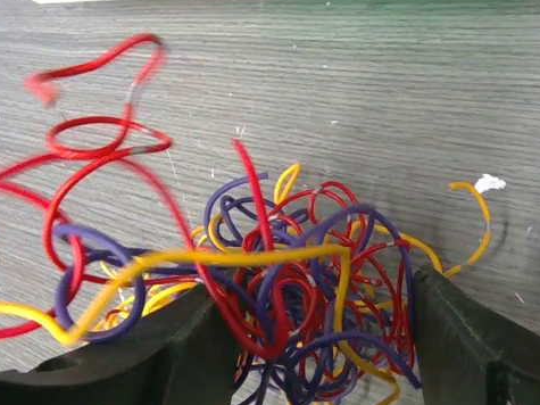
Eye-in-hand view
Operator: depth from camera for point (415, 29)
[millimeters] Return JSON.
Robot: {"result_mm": 175}
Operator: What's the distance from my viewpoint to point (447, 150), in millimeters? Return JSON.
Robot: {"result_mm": 163}
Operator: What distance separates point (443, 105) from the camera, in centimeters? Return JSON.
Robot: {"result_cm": 16.6}
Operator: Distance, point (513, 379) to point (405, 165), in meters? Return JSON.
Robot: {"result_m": 0.117}
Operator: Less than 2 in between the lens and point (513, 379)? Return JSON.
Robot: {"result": false}
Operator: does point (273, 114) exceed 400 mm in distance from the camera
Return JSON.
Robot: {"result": false}
